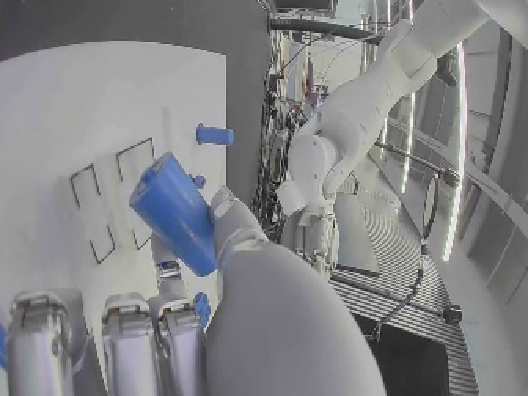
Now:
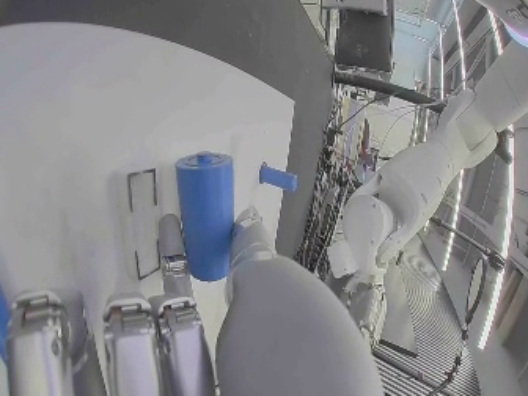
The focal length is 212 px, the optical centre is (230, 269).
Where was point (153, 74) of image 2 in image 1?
[81, 78]
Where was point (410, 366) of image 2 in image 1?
[375, 285]
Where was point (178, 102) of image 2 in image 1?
[109, 95]
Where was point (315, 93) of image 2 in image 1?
[249, 44]
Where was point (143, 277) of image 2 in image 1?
[101, 261]
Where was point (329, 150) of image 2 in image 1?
[272, 96]
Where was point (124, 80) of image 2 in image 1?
[57, 93]
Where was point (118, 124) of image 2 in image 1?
[58, 134]
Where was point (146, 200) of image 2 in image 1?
[91, 193]
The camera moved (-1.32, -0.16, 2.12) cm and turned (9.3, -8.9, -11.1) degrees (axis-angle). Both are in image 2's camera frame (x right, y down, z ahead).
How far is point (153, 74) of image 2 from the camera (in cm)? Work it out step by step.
Match in image 1: (81, 78)
Lens distortion: too large to triangulate
Estimated depth ~ 10.5 cm
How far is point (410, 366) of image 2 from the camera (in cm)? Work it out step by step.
Match in image 1: (375, 285)
Lens distortion: too large to triangulate
Estimated depth ~ 72.4 cm
